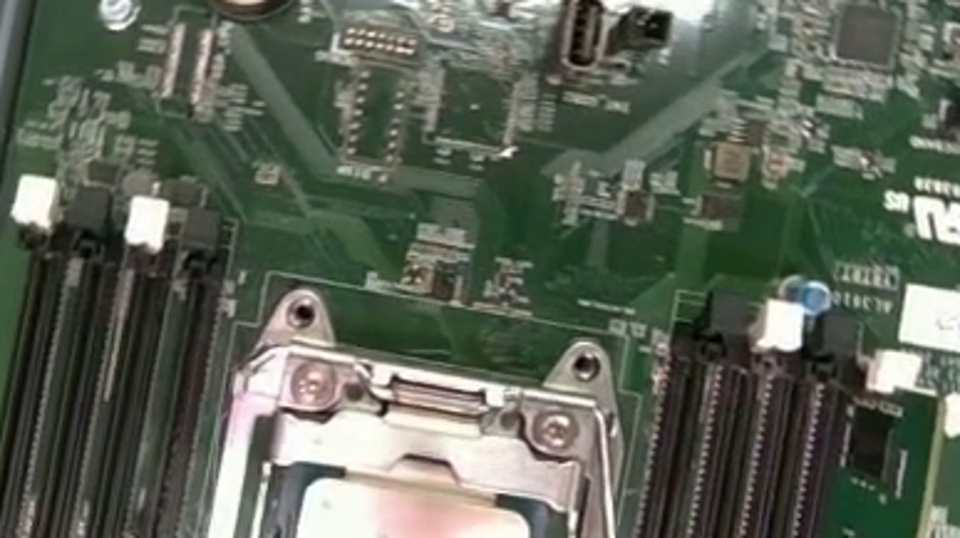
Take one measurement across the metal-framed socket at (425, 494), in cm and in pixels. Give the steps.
Actual size: about 7.6 cm
Edges: (214, 497), (613, 492)
Size in pixels = sqrt((613 - 214)^2 + (497 - 492)^2) = 399 px
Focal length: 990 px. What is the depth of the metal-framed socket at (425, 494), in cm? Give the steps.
Depth = focal length * actual size / size in pixels = 990 * 7.6 / 399 = 18.9 cm
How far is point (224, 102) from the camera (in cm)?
19.3
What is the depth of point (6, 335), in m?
0.190
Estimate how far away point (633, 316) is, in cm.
19.1
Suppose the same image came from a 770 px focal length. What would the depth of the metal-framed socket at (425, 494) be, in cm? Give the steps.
Depth = focal length * actual size / size in pixels = 770 * 7.6 / 399 = 14.7 cm
